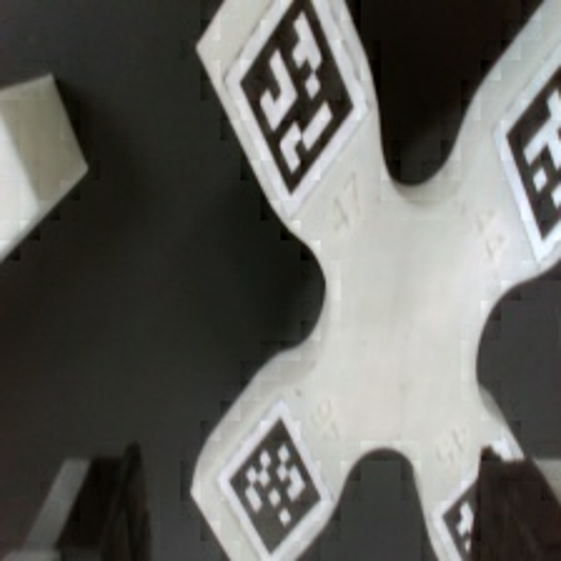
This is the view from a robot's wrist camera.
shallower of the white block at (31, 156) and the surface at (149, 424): white block at (31, 156)
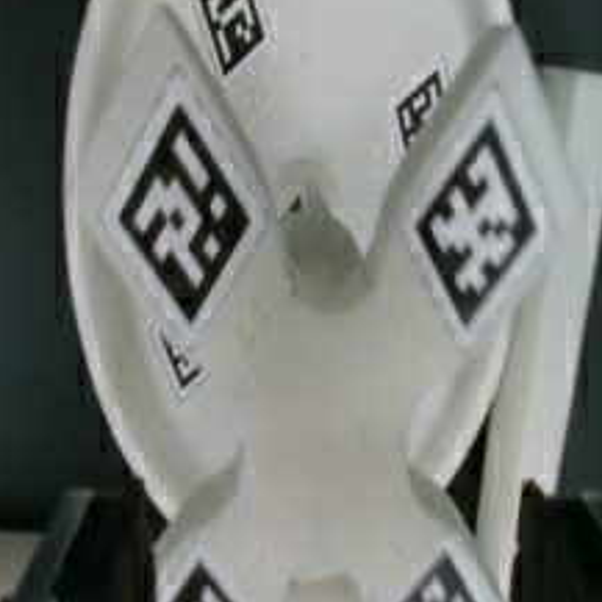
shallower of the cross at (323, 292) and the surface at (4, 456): cross at (323, 292)
